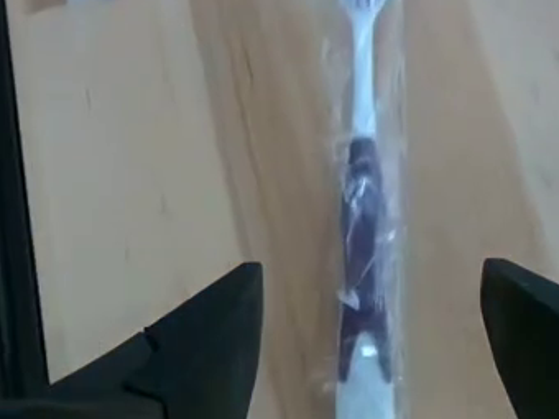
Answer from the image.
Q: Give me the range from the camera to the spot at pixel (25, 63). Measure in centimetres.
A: about 17.4 cm
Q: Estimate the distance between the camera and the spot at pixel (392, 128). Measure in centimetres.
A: about 13.8 cm
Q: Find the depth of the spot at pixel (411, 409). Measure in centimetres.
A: about 12.8 cm
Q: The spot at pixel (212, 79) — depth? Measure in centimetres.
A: about 15.5 cm
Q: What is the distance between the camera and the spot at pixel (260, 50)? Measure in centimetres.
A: about 15.2 cm
